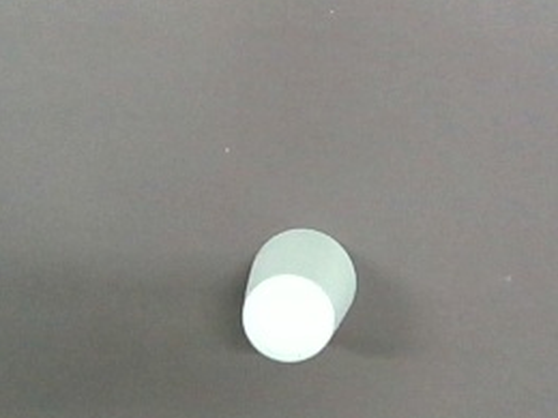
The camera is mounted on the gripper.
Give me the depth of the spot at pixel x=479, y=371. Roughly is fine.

588mm

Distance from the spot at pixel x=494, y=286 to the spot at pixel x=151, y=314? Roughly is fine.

246mm

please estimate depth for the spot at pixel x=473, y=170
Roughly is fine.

562mm

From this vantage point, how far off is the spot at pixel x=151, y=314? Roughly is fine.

613mm

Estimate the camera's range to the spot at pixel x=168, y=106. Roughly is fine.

582mm

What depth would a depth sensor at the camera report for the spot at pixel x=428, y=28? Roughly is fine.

548mm

